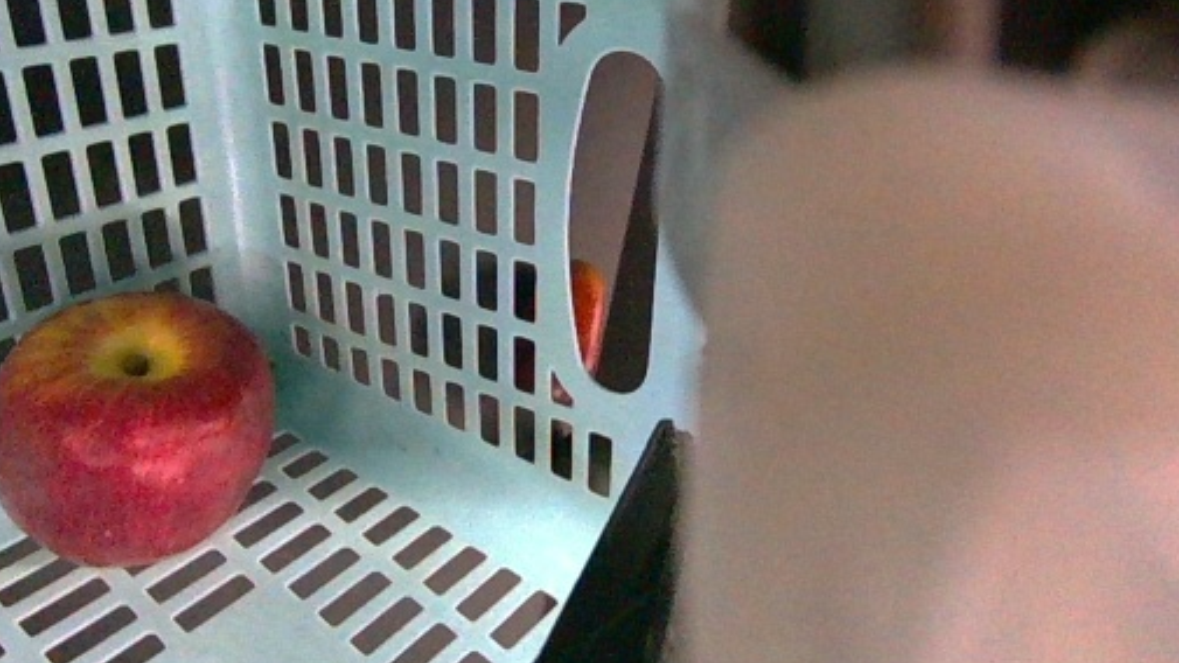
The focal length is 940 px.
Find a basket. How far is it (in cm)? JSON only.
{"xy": [421, 150], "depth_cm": 28.3}
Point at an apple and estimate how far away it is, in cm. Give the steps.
Pixel: (127, 426)
Edges: (129, 292), (129, 566)
Span in the image = 566 - 292 = 274 px
Actual span ≈ 8.1 cm
Distance = focal length * actual span / span in the image = 940 * 8.1 / 274 = 27.8 cm
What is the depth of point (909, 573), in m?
0.09
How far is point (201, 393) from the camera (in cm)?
27.6
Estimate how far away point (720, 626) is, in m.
0.08
